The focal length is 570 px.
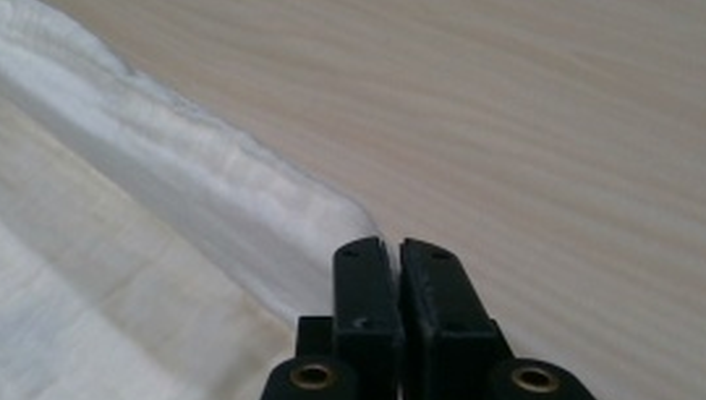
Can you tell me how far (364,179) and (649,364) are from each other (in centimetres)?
11.9

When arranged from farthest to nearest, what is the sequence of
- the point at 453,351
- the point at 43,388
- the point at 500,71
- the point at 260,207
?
the point at 500,71
the point at 43,388
the point at 260,207
the point at 453,351

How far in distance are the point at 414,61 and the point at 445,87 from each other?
23mm

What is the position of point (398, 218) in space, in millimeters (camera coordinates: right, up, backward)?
(17, -7, -217)

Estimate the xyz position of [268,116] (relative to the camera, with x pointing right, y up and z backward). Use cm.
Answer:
(-3.8, 3.7, -25.7)

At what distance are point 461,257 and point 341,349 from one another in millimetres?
137

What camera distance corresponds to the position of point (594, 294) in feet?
0.627

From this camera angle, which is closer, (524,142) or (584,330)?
(584,330)

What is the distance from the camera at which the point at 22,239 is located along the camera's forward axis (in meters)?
0.220

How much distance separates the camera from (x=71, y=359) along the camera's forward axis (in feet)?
0.611

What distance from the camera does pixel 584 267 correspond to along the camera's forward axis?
0.198m

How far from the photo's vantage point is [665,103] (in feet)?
0.808

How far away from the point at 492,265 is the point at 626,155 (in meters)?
0.077

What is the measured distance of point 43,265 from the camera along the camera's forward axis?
0.211 metres

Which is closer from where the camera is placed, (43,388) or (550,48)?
(43,388)

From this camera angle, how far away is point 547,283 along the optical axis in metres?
0.195

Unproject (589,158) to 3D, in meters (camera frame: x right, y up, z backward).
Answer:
(0.093, 0.016, -0.229)

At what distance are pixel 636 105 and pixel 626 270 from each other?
0.086 meters

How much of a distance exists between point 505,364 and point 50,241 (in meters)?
0.203

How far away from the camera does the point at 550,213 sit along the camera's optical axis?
8.40 inches

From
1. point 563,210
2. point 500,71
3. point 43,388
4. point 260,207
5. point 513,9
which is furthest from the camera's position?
point 513,9

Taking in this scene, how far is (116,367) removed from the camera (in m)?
0.184

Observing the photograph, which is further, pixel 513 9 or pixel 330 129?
pixel 513 9
